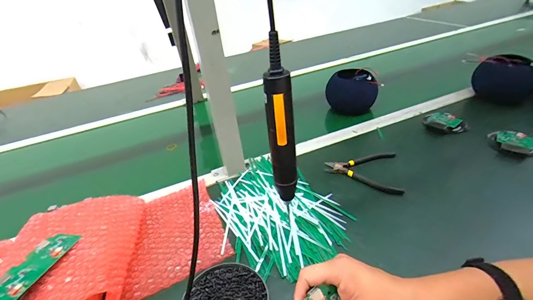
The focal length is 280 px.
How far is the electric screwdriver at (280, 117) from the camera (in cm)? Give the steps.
Opposite edges: (272, 31), (286, 203)
Physical size across the line of sight ≈ 20.9 cm
Size in pixels = √((286 - 272)² + (203 - 31)²) = 173 px
Distance = focal length · physical size / size in pixels = 280 · 20.9 / 173 = 33.8 cm
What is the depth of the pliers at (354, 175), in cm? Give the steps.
Opposite edges: (324, 165), (395, 153)
Physical size across the line of sight ≈ 14.4 cm
Size in pixels = √((395 - 324)² + (165 - 153)²) = 72 px
Distance = focal length · physical size / size in pixels = 280 · 14.4 / 72 = 56.0 cm
